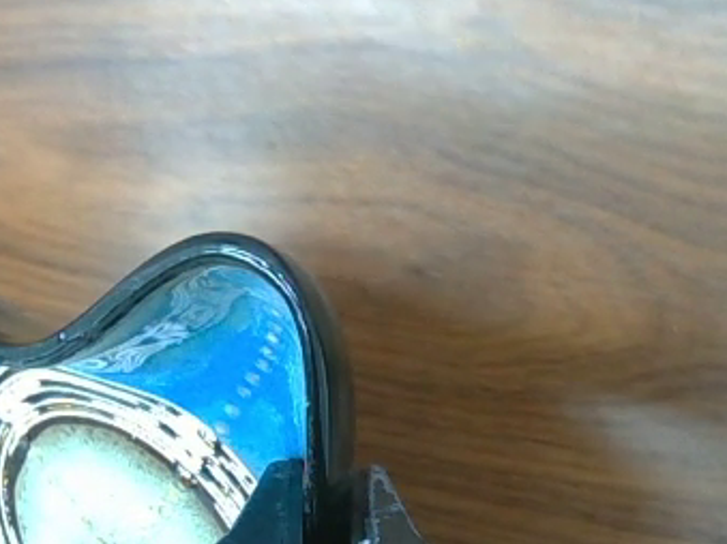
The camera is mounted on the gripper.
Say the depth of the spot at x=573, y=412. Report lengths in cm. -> Its depth is about 21.7 centimetres.
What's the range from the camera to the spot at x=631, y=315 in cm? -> The depth is 20.7 centimetres.
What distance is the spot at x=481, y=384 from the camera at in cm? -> The spot at x=481, y=384 sits about 22.7 centimetres away.
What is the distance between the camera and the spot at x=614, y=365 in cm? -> The camera is 21.1 centimetres from the spot at x=614, y=365.
